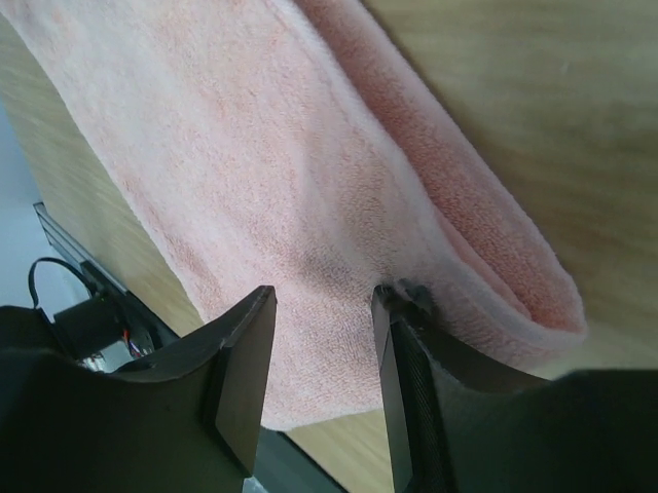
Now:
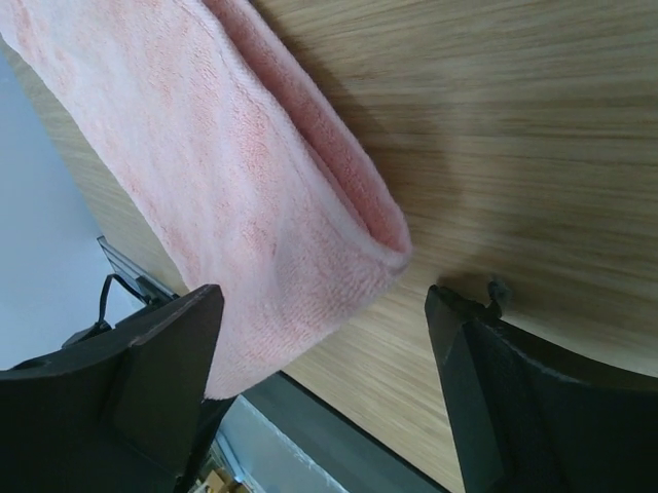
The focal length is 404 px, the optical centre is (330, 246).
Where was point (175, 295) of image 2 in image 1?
[129, 292]
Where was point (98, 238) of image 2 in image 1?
[34, 204]
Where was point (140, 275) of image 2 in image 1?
[86, 259]
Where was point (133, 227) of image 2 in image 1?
[90, 213]
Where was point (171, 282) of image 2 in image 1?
[125, 277]
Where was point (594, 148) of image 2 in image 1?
out of view
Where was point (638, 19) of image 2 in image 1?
out of view
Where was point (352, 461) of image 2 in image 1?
out of view
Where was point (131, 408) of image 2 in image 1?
on the gripper
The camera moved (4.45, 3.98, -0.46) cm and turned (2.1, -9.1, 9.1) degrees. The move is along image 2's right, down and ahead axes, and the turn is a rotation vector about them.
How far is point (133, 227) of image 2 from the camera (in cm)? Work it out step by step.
Same point in image 1: (90, 213)
Lens distortion: small
With the camera's turn undone = (90, 213) rotated by (-2.1, 9.1, -9.1) degrees = (169, 260)
Shift in x = 169 - 133 = 36 px
Pixels from centre = 169 - 330 = -161 px
Depth = (focal length * move right - pixels from centre * move ahead) / shift = (404 * 4.45 - (-161) * (-0.46)) / 36 = (1797.8 - 74.06) / 36 = 1723.74 / 36 = 47.9 cm
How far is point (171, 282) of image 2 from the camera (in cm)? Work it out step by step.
Same point in image 1: (125, 277)
Lens distortion: small
With the camera's turn undone = (125, 277) rotated by (-2.1, 9.1, -9.1) degrees = (207, 315)
Shift in x = 207 - 171 = 36 px
Pixels from centre = 207 - 330 = -123 px
Depth = (focal length * move right - pixels from centre * move ahead) / shift = (404 * 4.45 - (-123) * (-0.46)) / 36 = (1797.8 - 56.58) / 36 = 1741.22 / 36 = 48.4 cm
